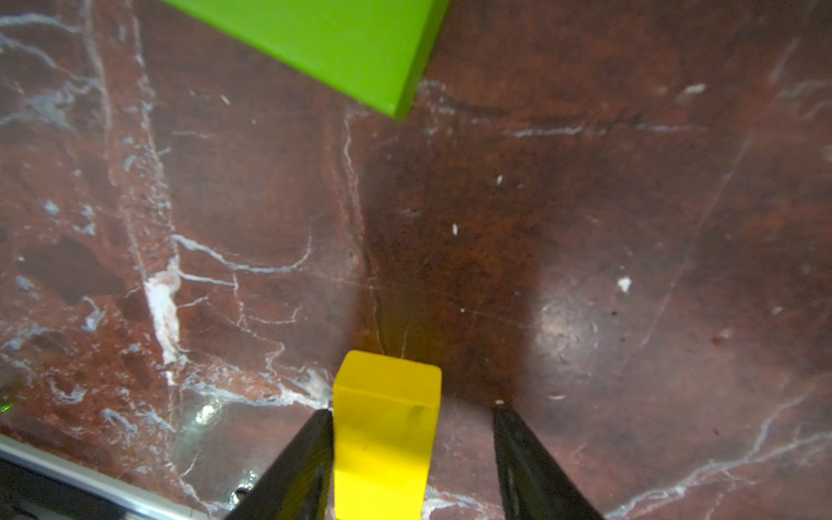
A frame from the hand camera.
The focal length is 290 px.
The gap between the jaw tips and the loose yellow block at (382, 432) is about 1.6 centimeters.
